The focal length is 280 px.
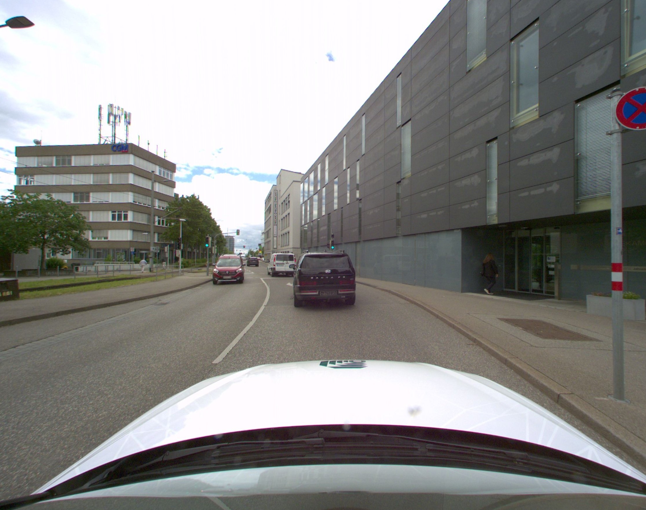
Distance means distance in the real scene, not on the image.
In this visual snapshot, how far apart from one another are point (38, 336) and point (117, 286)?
9365mm

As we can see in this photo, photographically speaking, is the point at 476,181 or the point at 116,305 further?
the point at 476,181

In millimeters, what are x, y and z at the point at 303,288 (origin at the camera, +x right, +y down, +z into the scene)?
(-490, 900, 7749)

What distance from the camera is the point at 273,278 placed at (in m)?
21.0

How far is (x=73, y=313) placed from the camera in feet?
28.3

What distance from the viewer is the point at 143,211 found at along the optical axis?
54.4 meters

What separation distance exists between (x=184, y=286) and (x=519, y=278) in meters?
16.7

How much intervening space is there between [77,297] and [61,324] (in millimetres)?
4295

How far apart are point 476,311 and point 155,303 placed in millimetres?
10639

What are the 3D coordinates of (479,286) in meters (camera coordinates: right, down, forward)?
(6.99, 1.39, 12.15)

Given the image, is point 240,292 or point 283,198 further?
point 283,198

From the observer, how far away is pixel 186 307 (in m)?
9.32

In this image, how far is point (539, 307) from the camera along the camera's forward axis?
798 centimetres

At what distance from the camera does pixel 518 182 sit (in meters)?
9.18

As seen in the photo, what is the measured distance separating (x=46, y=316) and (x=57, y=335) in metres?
2.26

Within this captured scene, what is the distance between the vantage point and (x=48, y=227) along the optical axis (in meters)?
27.4

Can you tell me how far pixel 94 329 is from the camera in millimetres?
6934

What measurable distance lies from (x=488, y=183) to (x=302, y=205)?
3273cm

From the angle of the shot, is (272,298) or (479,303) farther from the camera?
(272,298)

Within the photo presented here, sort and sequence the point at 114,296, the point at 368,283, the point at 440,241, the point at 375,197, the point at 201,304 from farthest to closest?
the point at 375,197 → the point at 368,283 → the point at 440,241 → the point at 114,296 → the point at 201,304

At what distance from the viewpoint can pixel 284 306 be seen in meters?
8.94

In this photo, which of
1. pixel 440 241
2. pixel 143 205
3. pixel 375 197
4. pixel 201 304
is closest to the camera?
pixel 201 304

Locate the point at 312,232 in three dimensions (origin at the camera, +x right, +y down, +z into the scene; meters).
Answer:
(-1.25, -2.88, 36.27)
